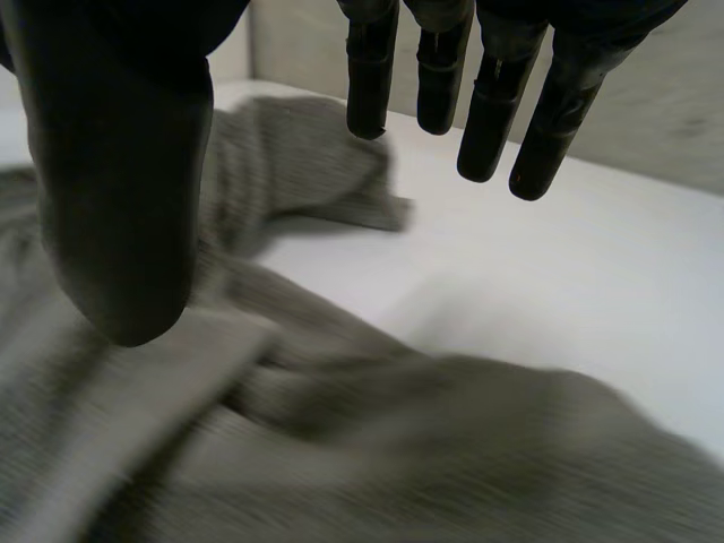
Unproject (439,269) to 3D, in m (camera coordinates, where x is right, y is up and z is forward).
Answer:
(0.062, -0.001, 0.343)

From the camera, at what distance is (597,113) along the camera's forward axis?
60.1cm

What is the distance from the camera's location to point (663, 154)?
57.5cm

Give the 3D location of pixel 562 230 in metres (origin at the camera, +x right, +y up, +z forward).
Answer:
(0.192, 0.035, 0.417)

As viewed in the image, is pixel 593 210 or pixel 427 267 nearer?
pixel 427 267

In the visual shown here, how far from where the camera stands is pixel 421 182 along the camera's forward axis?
1.581 feet

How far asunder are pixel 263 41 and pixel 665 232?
795 mm

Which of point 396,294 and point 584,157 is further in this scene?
point 584,157

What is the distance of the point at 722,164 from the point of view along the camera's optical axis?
0.544 metres

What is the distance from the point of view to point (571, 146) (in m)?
0.632

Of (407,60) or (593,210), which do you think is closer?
(593,210)

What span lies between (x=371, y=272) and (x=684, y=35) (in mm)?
500

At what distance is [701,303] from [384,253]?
0.242m

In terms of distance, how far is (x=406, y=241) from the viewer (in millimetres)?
370

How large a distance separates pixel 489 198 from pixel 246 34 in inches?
27.04

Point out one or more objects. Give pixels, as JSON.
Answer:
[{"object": "towel", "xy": [339, 441]}]

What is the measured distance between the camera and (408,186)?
18.44 inches

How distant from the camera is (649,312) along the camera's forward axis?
1.042 ft
